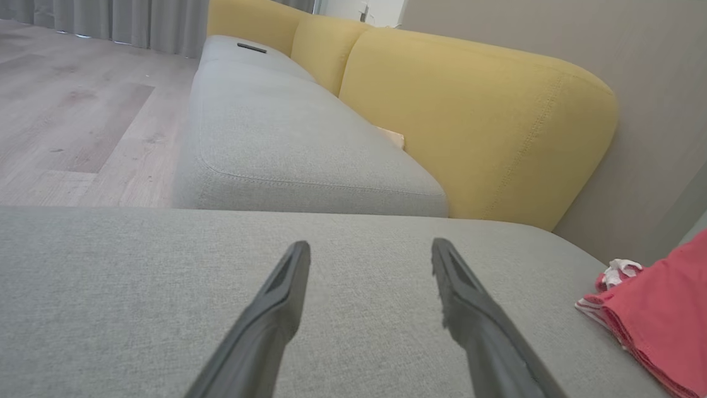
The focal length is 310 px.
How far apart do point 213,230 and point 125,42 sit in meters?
3.522

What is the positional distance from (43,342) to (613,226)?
3.195 feet

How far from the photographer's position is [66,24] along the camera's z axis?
268.0 cm

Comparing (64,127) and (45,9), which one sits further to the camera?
(45,9)

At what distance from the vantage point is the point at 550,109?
0.614 meters

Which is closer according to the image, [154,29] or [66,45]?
[66,45]

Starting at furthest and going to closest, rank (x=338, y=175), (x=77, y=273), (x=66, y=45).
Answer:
(x=66, y=45), (x=338, y=175), (x=77, y=273)

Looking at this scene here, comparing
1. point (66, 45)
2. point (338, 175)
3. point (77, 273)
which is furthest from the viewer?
point (66, 45)

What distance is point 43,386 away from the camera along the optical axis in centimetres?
14.3

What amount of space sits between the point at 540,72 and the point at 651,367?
0.578 metres

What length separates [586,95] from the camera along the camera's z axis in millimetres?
620

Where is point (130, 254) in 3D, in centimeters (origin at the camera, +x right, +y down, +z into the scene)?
(-17.4, 4.4, 24.2)

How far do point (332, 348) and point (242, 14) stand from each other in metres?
2.766

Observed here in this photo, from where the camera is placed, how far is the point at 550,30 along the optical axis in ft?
2.992

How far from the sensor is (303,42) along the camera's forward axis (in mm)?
2250

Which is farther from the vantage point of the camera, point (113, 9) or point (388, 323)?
point (113, 9)

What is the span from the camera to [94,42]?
259.0 centimetres

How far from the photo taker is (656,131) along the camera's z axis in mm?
650

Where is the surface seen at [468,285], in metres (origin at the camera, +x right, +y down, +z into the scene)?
(0.030, 0.023, 0.079)

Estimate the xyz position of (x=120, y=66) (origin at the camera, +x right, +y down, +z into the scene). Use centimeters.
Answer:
(-158.9, -90.8, 219.1)

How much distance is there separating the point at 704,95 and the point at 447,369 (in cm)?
81.8

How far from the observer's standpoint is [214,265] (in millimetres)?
251

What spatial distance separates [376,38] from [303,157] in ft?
3.106
